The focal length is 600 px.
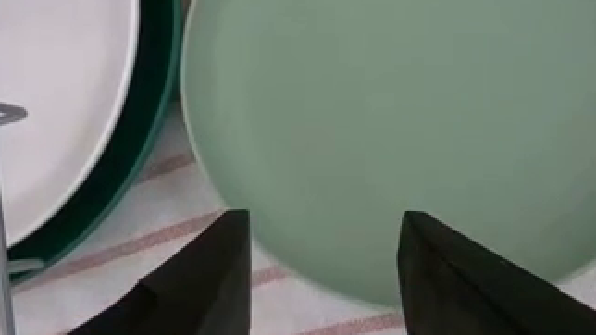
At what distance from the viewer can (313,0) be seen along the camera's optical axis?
0.27 metres

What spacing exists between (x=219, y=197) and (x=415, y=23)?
0.11 m

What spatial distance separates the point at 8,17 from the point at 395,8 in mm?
196

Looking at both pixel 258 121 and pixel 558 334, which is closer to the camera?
pixel 558 334

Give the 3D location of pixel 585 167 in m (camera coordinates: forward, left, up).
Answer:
(0.240, -0.111, 0.000)

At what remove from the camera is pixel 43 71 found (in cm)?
29.2

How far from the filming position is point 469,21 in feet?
0.84

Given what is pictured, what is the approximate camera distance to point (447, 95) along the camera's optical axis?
0.839ft

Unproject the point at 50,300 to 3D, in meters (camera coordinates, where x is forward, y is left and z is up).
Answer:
(0.301, 0.127, -0.068)

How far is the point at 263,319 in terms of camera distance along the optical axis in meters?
0.28

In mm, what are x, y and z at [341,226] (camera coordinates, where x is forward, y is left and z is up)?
(261, -18, -25)

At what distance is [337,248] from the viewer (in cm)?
25.9

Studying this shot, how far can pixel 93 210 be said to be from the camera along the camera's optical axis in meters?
0.26

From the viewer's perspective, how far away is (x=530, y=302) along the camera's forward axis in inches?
2.90

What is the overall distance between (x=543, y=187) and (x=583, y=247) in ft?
0.09

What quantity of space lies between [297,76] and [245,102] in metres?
0.03

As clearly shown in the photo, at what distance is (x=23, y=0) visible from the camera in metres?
0.29

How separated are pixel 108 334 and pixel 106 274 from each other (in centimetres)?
24.8

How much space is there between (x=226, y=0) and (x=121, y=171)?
90 millimetres

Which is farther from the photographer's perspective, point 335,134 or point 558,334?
point 335,134
